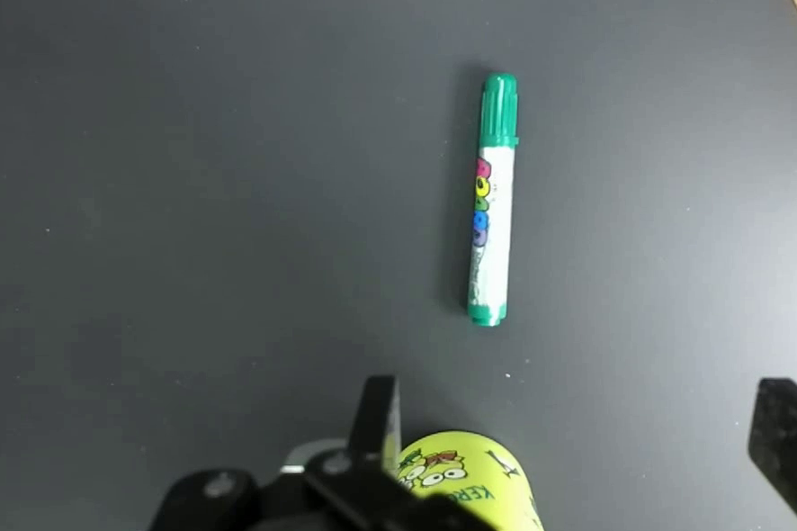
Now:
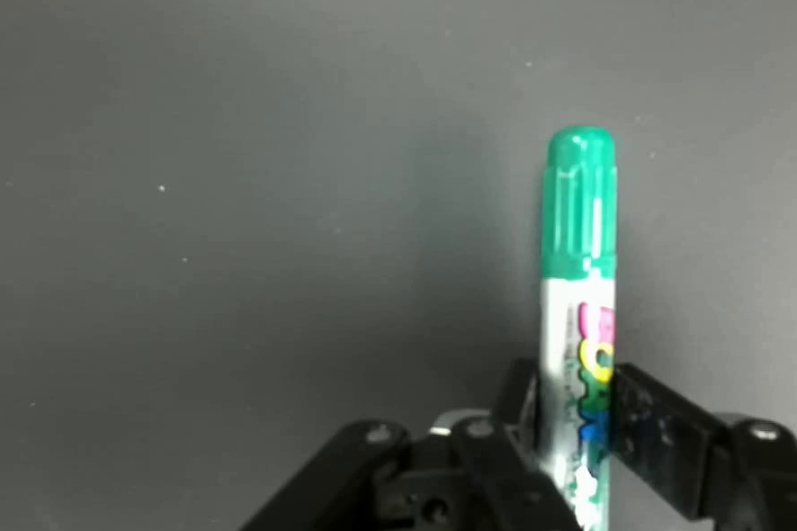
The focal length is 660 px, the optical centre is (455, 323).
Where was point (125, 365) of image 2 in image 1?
[152, 115]
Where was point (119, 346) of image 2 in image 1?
[149, 102]
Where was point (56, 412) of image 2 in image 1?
[101, 141]
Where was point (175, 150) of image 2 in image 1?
out of view
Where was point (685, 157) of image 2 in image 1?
[505, 27]
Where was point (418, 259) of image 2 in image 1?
[347, 68]
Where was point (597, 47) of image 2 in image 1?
out of view
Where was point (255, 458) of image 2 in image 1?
[236, 183]
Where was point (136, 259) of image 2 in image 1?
[164, 44]
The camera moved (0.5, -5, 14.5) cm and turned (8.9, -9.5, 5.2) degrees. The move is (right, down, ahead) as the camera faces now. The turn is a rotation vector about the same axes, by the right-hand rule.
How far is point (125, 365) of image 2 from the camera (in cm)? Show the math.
Match in image 1: (152, 115)
Lens distortion: small
Corrected for the turn = (152, 115) rotated by (-8.9, 9.5, -5.2) degrees = (272, 253)
Parallax in x = 272 - 125 = 147 px
Pixels from centre = 272 - 455 = -183 px
Depth = (focal length * move right - pixels from centre * move ahead) / parallax = (660 * 0.5 - (-183) * 14.5) / 147 = (330 - (-2653.5)) / 147 = 2983.5 / 147 = 20.3 cm
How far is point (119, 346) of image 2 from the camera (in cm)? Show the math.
Match in image 1: (149, 102)
Lens distortion: small
Corrected for the turn = (149, 102) rotated by (-8.9, 9.5, -5.2) degrees = (269, 242)
Parallax in x = 269 - 119 = 150 px
Pixels from centre = 269 - 455 = -186 px
Depth = (focal length * move right - pixels from centre * move ahead) / parallax = (660 * 0.5 - (-186) * 14.5) / 150 = (330 - (-2697)) / 150 = 3027 / 150 = 20.2 cm
